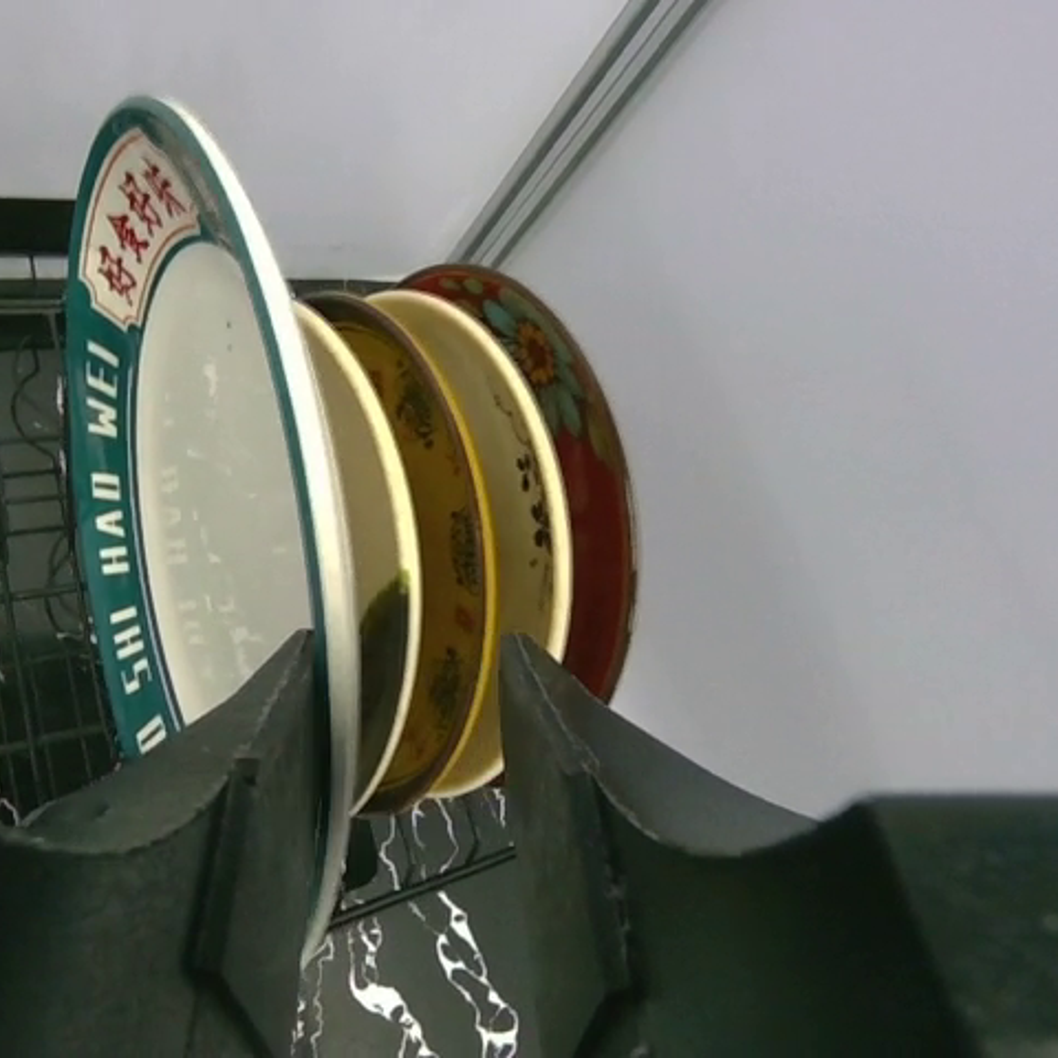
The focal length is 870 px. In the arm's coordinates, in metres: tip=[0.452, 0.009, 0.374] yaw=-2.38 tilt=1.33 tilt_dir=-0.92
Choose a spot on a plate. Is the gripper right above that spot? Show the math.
Plate: pixel (208, 505)
Going straight down, the gripper lands at: (144, 846)
Gap right in the image ≈ -0.024 m, after correcting for the viewing angle (in raw pixels, the point is right of the landing spot)
Gap up in the image ≈ 0.067 m
Image right, in the arm's axes = (cos(yaw), sin(yaw)) = (cos(-2.38), sin(-2.38)) = (-0.724, -0.690)
Image up, in the arm's axes = (-sin(yaw), cos(yaw)) = (0.690, -0.724)
Move = gap right × image right + gap up × image up = -0.024 × (-0.724, -0.690) + 0.067 × (0.690, -0.724) = (0.064, -0.032) m
Target = tip + move = (0.452, 0.009) + (0.064, -0.032) = (0.516, -0.023) m
Length of the move = √(0.064² + (-0.032)²) = 0.072 m
Lined up (within 0.02 m)? 0.072 ≥ 0.02, so no
